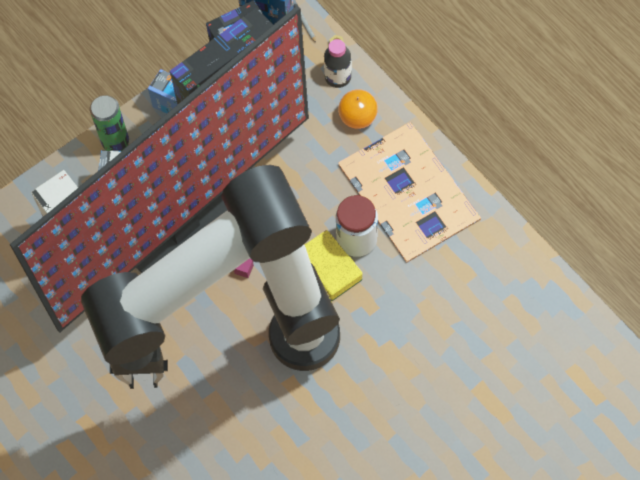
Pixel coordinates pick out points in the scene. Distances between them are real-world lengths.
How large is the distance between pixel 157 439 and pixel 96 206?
0.461m

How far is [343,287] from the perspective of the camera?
8.457 feet

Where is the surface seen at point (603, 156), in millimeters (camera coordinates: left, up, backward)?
(-672, 198, -3459)

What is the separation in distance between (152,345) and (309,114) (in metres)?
0.741

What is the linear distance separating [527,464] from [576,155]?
117.8 centimetres

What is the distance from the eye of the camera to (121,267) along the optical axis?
2505mm

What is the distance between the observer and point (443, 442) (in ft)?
8.166

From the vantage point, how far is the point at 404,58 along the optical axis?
358.3cm

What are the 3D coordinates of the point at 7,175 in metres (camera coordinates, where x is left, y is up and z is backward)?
(0.746, 0.154, -3.485)

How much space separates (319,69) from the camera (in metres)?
2.793

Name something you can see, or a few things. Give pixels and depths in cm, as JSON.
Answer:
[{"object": "can", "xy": [109, 123], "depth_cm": 262.5}, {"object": "jar", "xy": [356, 225], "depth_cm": 253.0}]

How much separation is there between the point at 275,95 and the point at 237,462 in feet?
2.061

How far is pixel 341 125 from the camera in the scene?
2743 millimetres

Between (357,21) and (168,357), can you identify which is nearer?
(168,357)

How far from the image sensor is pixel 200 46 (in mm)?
3614

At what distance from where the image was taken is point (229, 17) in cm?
264.4

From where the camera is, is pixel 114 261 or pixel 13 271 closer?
pixel 114 261

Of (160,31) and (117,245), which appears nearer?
(117,245)
